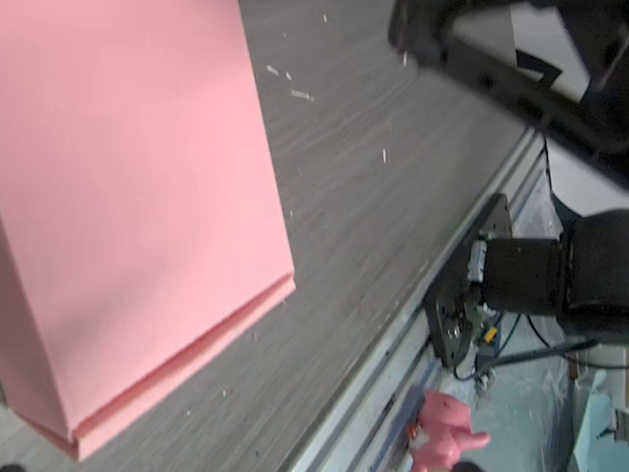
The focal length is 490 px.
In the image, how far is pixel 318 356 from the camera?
28.5cm

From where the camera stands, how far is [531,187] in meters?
0.647

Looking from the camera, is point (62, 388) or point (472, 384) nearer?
point (62, 388)

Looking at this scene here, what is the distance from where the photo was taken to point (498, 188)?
550 millimetres

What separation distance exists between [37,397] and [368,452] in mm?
249

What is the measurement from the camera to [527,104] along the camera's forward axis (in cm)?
14.3

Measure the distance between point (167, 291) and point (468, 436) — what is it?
0.277 metres

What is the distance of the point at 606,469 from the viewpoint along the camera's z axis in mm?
930

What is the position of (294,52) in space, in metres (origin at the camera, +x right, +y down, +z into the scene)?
(-0.012, -0.093, 0.263)

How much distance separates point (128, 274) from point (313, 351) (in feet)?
0.543

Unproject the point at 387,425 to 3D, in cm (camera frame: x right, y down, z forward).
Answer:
(4.6, 12.0, 35.0)

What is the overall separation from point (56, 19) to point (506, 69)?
0.386 feet

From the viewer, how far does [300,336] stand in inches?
10.70

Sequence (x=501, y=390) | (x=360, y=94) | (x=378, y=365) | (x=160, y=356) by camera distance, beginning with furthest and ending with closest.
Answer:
1. (x=501, y=390)
2. (x=378, y=365)
3. (x=360, y=94)
4. (x=160, y=356)

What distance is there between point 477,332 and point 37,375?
406 mm

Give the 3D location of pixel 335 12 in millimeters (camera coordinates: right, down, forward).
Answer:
(11, -127, 296)

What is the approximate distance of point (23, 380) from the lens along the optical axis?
0.128 meters

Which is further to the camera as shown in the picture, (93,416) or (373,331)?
(373,331)

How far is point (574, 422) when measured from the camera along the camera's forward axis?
80.2 centimetres

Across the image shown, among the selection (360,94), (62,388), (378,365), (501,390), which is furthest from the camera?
(501,390)

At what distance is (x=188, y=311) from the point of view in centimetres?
15.0

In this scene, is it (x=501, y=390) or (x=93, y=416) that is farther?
(x=501, y=390)
